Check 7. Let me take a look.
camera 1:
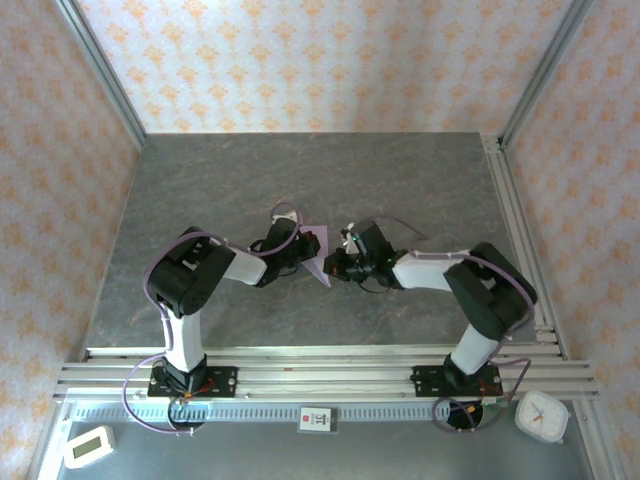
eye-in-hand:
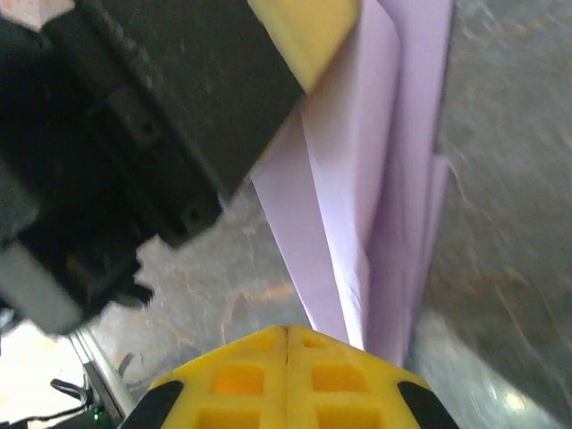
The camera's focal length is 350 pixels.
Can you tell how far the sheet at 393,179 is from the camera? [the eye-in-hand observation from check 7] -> Roughly 0.105 m from the viewpoint.
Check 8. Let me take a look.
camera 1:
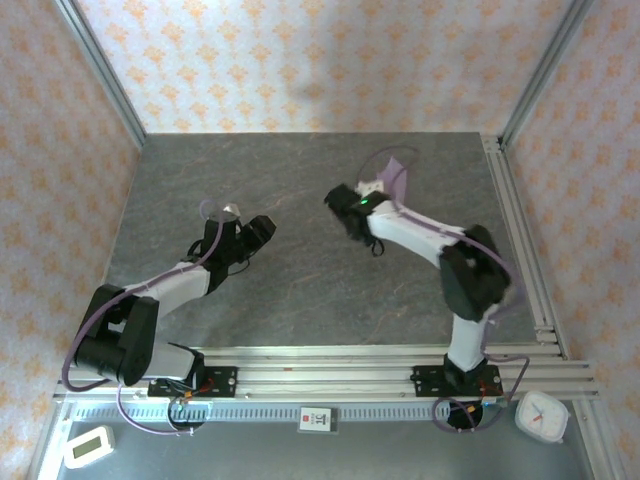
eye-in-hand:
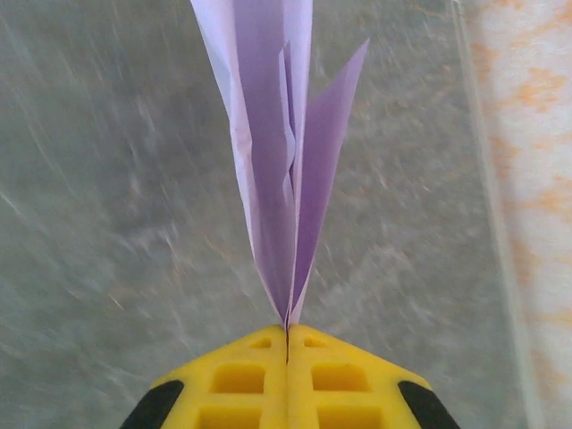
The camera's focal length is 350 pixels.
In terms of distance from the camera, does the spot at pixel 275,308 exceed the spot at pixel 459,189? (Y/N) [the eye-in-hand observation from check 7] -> Y
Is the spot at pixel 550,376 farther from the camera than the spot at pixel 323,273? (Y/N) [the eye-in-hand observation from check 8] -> Y
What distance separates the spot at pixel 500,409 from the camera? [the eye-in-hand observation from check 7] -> That's 0.089 m.
